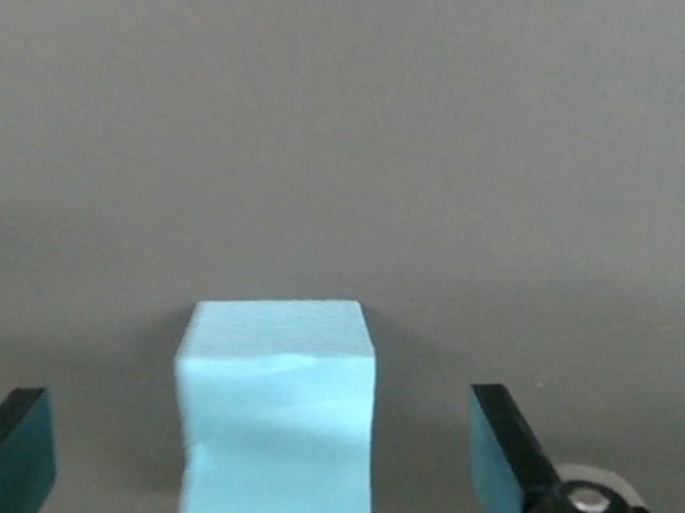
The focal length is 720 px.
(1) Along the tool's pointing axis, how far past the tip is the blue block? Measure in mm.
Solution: 55
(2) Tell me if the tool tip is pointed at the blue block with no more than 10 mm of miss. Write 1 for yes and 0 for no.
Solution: 0
